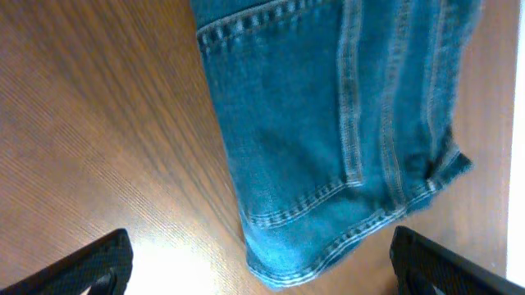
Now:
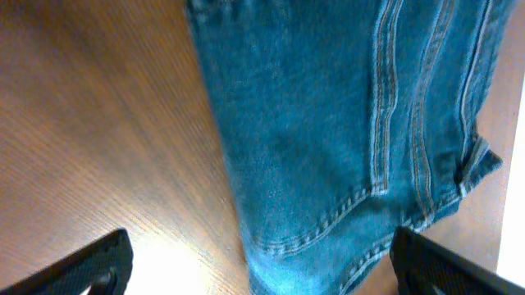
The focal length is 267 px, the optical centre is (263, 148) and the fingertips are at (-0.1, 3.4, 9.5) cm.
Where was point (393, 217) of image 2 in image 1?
[367, 206]
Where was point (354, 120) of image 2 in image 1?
[327, 123]
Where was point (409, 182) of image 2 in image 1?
[382, 176]
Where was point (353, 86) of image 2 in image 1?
[323, 96]
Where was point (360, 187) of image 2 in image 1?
[336, 177]
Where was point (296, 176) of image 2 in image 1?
[276, 162]
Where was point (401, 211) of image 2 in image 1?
[375, 200]
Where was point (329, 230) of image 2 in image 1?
[308, 211]
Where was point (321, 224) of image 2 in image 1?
[300, 203]
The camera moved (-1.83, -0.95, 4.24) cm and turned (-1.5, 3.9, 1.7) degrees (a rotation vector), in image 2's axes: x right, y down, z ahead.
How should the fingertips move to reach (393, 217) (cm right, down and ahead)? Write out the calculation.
In image 1: (367, 206)
Lens distortion: small
Without the rotation = (367, 206) rotated by (1.5, -3.9, -1.7) degrees = (348, 195)
Shift in x = 348 - 393 = -45 px
Pixels from centre = 348 - 263 = 85 px
Depth = (focal length · move right - pixels from centre · move ahead) / shift = (267 · (-1.83) - 85 · 4.24) / (-45) = (-488.61 - 360.4) / (-45) = -849.01 / (-45) = 18.9 cm
Right of the camera = (x - centre x) · depth / focal length = (393 - 263) · 18.9 / 267 = 9.2 cm
Down from the camera = (y - centre y) · depth / focal length = (217 - 148) · 18.9 / 267 = 4.9 cm
Offset = (right, down, depth) - fingertips = (9.2, 4.9, 18.9) - (-0.1, 3.4, 9.5) = (9.3, 1.5, 9.4) cm
Between the fingers? no
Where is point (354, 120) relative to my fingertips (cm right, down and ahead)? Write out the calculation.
In image 1: (327, 123)
Lens distortion: small
Without the rotation = (327, 123) rotated by (1.5, -3.9, -1.7) degrees = (307, 115)
Shift in x = 307 - 354 = -47 px
Pixels from centre = 307 - 263 = 44 px
Depth = (focal length · move right - pixels from centre · move ahead) / shift = (267 · (-1.83) - 44 · 4.24) / (-47) = (-488.61 - 186.56) / (-47) = -675.17 / (-47) = 14.4 cm
Right of the camera = (x - centre x) · depth / focal length = (354 - 263) · 14.4 / 267 = 4.9 cm
Down from the camera = (y - centre y) · depth / focal length = (120 - 148) · 14.4 / 267 = -1.5 cm
Offset = (right, down, depth) - fingertips = (4.9, -1.5, 14.4) - (-0.1, 3.4, 9.5) = (5.0, -4.9, 4.9) cm
Between the fingers? no
